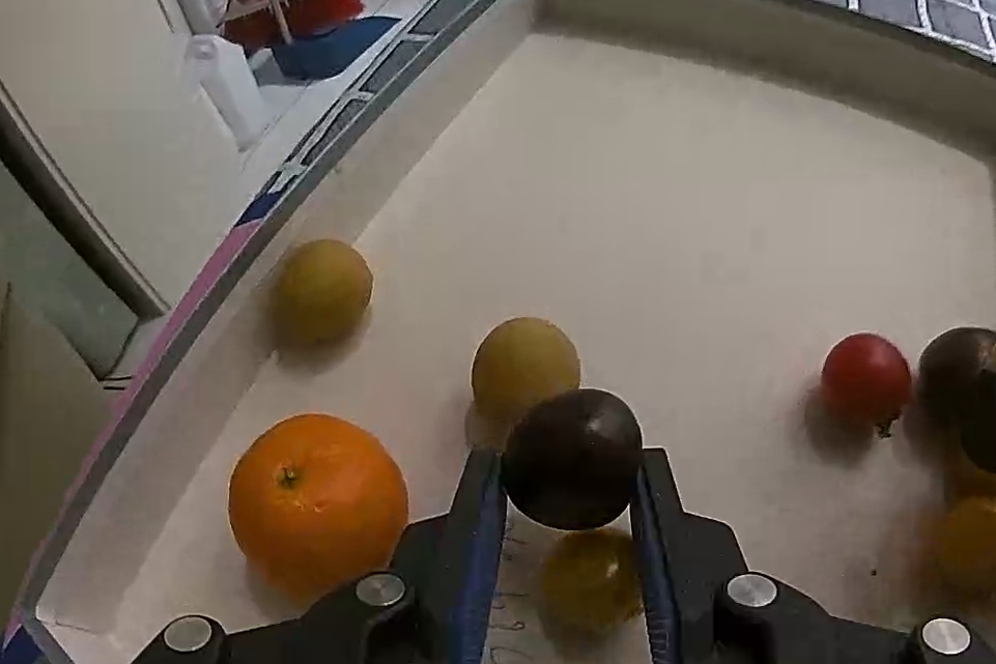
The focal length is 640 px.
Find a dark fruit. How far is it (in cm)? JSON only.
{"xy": [575, 449], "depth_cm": 10.7}
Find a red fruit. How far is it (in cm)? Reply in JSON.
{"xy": [863, 374], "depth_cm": 13.5}
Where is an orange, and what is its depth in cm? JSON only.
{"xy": [316, 495], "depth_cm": 11.1}
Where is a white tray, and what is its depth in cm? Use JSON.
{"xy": [714, 177], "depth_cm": 20.0}
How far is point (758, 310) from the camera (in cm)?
17.1
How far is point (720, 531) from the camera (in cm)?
9.2
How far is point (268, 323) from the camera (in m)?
0.158
